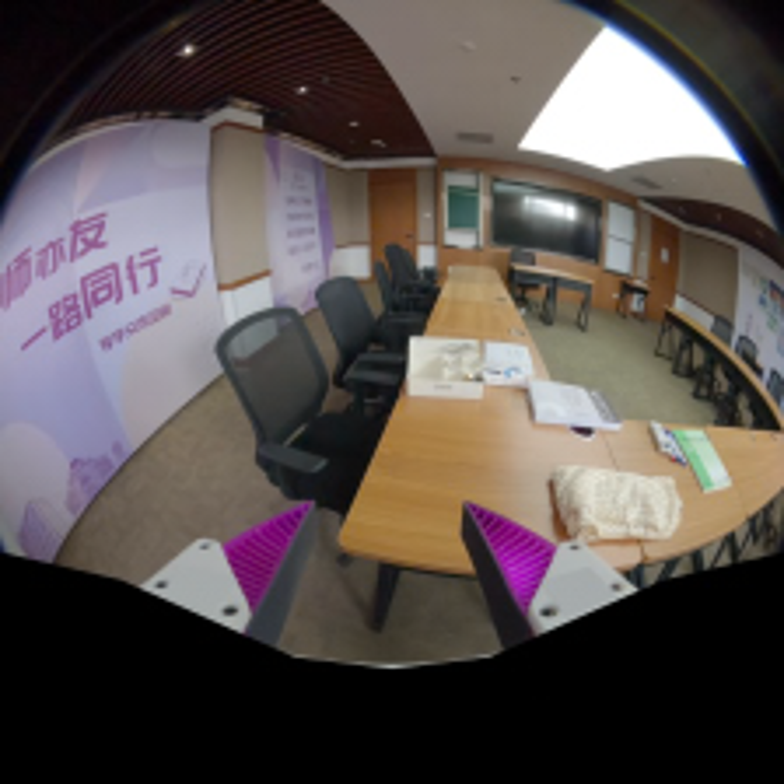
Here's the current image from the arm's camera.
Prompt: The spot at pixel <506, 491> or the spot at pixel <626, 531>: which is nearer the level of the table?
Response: spot at pixel <506, 491>

